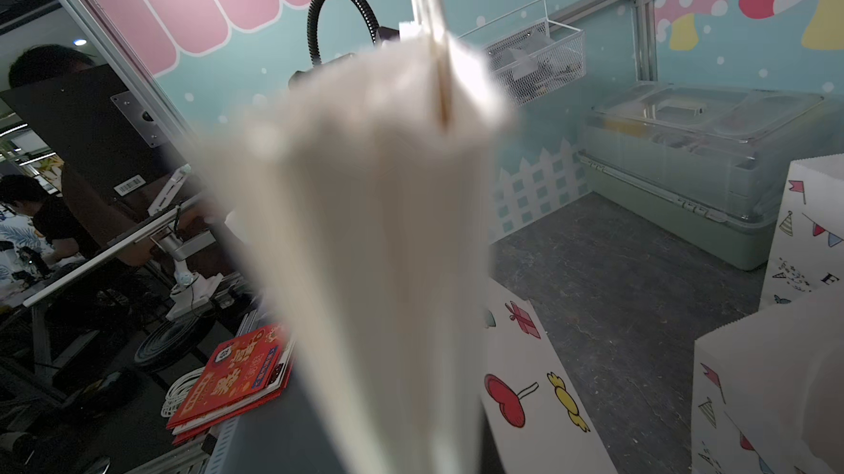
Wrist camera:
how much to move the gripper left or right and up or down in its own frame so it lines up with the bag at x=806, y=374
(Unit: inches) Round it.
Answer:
right by 9 and down by 3
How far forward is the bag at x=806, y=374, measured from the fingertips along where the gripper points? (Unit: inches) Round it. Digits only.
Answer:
3
